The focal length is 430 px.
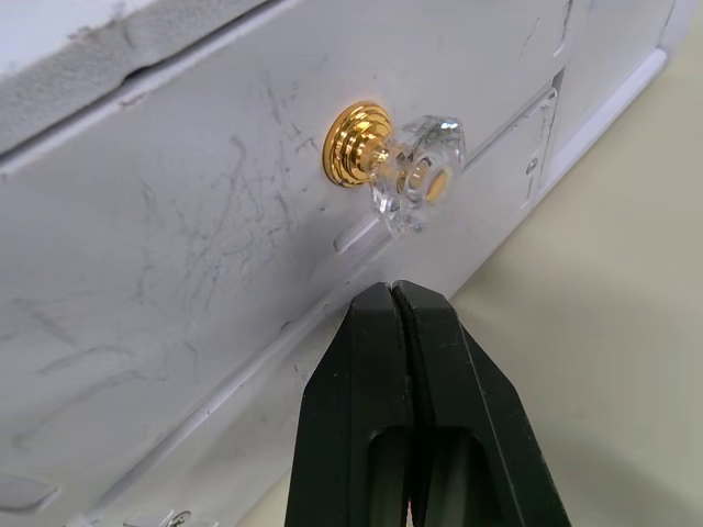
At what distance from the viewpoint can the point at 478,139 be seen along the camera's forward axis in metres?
0.099

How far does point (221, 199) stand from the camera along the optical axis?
0.203 ft

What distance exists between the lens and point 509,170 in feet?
0.383

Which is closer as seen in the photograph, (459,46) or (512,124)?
(459,46)

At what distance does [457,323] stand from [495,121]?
53 mm

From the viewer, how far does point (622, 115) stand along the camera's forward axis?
0.595 ft

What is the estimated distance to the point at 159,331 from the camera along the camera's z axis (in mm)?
66

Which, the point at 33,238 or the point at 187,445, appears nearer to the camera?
the point at 33,238

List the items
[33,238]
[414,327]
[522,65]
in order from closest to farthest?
[33,238]
[414,327]
[522,65]

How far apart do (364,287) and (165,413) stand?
0.046 meters

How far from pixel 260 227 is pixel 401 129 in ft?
0.102

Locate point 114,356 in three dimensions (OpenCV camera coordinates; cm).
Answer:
(-3.5, 1.4, 6.3)

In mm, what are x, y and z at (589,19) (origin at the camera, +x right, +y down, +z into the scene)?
(59, -61, 108)

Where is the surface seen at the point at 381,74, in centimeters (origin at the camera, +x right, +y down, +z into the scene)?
(0.5, -3.0, 6.9)

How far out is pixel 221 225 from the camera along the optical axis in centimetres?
6.4

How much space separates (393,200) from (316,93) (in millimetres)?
22

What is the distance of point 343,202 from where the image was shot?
0.079 m

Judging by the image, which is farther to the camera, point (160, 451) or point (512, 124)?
point (512, 124)

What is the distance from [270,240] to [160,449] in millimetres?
45

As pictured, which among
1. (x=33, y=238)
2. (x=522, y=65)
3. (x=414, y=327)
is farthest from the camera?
(x=522, y=65)

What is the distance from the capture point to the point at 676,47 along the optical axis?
6.70 inches

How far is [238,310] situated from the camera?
0.245 feet

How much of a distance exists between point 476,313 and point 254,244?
9.3cm
